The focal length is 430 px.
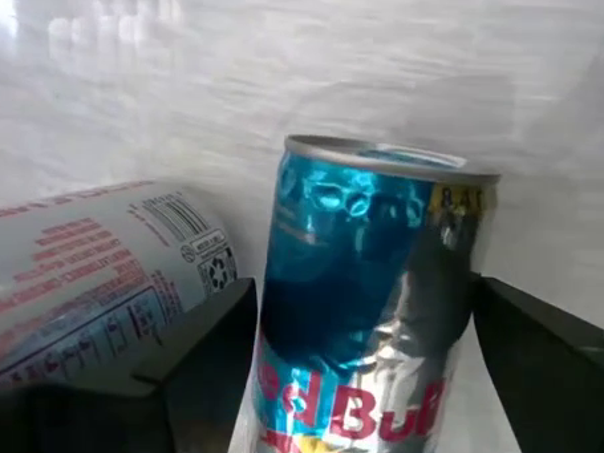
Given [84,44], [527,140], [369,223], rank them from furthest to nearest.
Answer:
[84,44] > [527,140] > [369,223]

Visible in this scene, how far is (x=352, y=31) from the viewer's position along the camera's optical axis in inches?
4.61

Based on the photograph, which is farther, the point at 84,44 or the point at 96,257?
the point at 84,44

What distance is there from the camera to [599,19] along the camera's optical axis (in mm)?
99

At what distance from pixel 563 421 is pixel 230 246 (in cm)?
9.9

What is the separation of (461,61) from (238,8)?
6.6 centimetres

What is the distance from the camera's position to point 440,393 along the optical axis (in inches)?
3.58

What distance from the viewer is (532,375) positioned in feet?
0.264

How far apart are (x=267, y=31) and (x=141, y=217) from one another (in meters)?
0.063

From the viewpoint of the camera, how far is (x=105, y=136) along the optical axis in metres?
0.147

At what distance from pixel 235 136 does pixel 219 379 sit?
0.264 feet

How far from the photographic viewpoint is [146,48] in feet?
0.447

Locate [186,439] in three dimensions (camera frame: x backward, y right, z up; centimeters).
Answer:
(-6.0, -1.6, -2.9)

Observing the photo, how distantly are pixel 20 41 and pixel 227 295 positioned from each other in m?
0.126

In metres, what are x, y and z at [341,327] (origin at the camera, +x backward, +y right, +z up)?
(-0.083, 0.008, -0.020)

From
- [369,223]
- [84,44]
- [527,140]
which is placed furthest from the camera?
[84,44]

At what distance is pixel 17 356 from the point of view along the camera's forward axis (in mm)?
77

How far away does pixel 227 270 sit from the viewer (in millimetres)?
131

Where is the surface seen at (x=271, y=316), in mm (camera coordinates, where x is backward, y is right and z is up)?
(-93, -6, -19)

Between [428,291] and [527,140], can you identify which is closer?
[428,291]

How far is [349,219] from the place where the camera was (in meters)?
0.080

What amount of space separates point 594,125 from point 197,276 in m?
0.111

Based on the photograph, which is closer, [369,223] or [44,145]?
[369,223]
